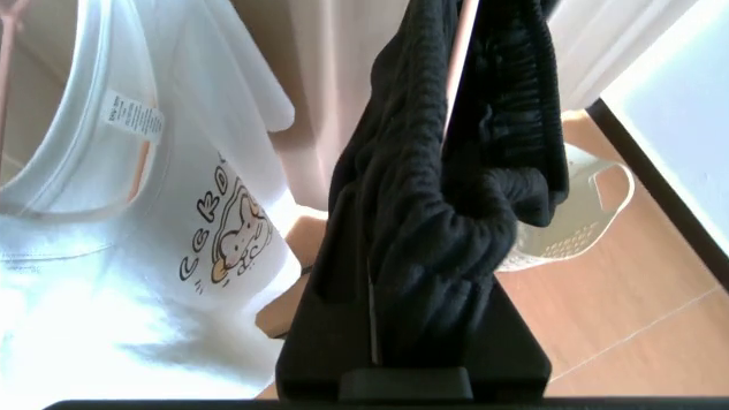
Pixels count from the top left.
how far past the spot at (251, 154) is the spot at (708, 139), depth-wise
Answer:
0.63 metres
